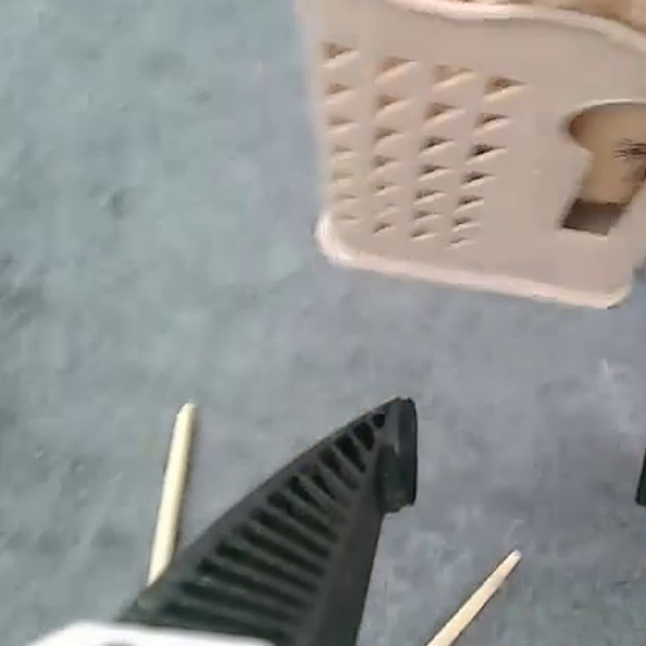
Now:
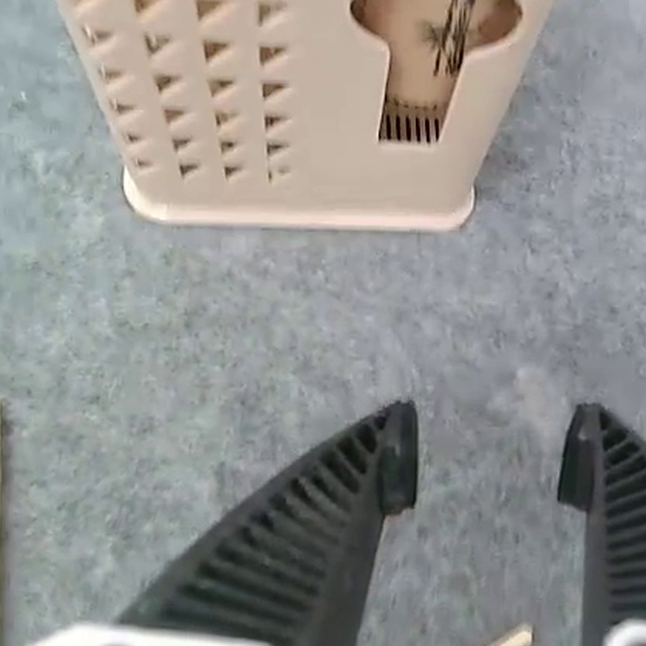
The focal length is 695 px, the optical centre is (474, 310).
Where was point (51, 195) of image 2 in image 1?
[256, 228]
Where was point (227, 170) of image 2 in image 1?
[414, 233]
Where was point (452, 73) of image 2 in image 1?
[642, 181]
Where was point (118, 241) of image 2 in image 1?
[306, 280]
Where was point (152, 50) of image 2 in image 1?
[379, 136]
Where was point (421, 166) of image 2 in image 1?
[590, 251]
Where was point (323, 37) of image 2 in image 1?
[531, 144]
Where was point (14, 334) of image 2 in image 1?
[211, 353]
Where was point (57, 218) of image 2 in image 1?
[258, 250]
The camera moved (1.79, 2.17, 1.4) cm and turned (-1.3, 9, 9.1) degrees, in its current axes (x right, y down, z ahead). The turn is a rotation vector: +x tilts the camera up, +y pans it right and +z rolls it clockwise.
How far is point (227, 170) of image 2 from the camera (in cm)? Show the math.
Same point in image 1: (414, 233)
Lens distortion: small
With the camera's turn undone = (414, 233) rotated by (1.3, -9, -9.1) degrees = (288, 234)
Shift in y = 234 − 170 = 64 px
Pixels from centre = 234 − 310 = -76 px
Depth = (focal length × move down − pixels from centre × move ahead) ÷ shift = (695 × 2.17 − (-76) × 1.4) ÷ 64 = (1508.15 − (-106.4)) ÷ 64 = 1614.55 ÷ 64 = 25.2 cm
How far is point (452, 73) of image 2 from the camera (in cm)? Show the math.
Same point in image 1: (642, 181)
Lens distortion: small
With the camera's turn undone = (642, 181) rotated by (1.3, -9, -9.1) degrees = (508, 152)
Shift in y = 152 − 73 = 79 px
Pixels from centre = 152 − 310 = -158 px
Depth = (focal length × move down − pixels from centre × move ahead) ÷ shift = (695 × 2.17 − (-158) × 1.4) ÷ 79 = (1508.15 − (-221.2)) ÷ 79 = 1729.35 ÷ 79 = 21.9 cm
